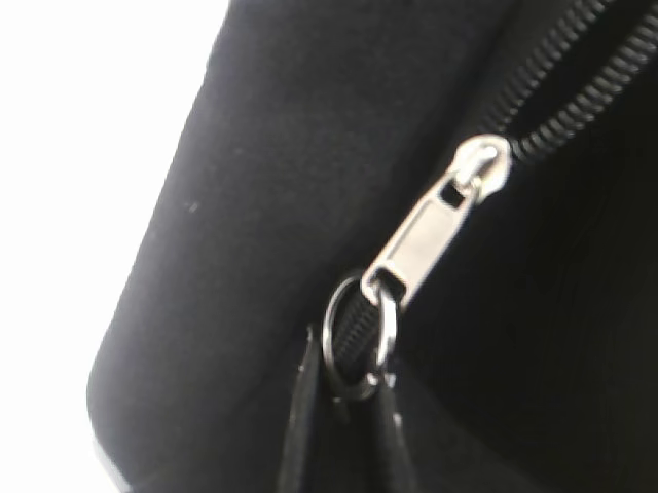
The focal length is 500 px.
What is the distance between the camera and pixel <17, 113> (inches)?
10 inches

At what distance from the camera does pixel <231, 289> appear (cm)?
11 centimeters

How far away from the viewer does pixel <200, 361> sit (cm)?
12 centimeters

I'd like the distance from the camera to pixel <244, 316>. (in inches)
5 inches

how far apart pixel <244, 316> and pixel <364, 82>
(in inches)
2 inches

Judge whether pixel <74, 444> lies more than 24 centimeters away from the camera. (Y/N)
N

